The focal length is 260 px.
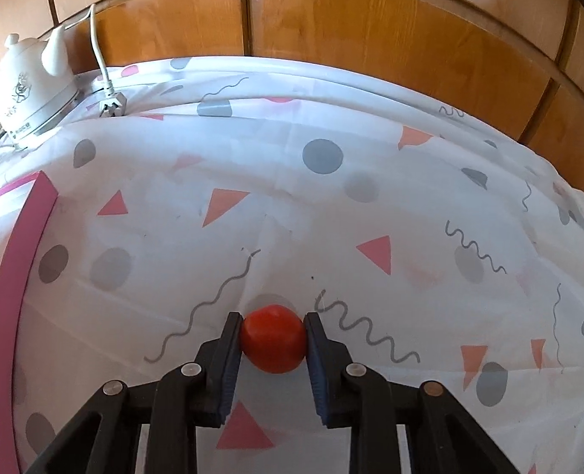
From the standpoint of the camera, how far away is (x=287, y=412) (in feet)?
0.335

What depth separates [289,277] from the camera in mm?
144

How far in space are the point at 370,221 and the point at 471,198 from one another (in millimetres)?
102

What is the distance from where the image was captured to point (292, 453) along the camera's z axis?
90mm

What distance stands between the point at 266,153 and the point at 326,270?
0.101 meters

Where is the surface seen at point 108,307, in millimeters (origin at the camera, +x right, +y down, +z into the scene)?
(-104, 40, 119)

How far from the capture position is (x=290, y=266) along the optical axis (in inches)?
5.79

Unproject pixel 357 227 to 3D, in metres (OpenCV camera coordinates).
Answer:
(0.042, -0.006, 0.165)

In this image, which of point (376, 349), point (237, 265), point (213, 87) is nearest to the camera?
point (376, 349)

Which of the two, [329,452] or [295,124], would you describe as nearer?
[329,452]

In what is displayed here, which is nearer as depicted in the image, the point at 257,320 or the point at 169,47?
the point at 257,320

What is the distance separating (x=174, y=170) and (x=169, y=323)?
11.6 cm

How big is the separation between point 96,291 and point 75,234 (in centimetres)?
5.5

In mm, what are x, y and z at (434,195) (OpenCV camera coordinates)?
(114, -34, 185)

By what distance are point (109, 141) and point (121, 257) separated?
124 millimetres

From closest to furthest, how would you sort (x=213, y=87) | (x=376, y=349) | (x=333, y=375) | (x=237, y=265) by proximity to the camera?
(x=333, y=375)
(x=376, y=349)
(x=237, y=265)
(x=213, y=87)

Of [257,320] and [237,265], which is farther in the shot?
[237,265]

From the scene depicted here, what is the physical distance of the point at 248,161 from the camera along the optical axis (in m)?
0.187

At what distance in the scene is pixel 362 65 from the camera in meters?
0.251

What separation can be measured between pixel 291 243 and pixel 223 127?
0.368 feet

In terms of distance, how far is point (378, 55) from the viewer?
0.772 ft

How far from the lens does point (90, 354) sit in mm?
102

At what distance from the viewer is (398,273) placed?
0.150m
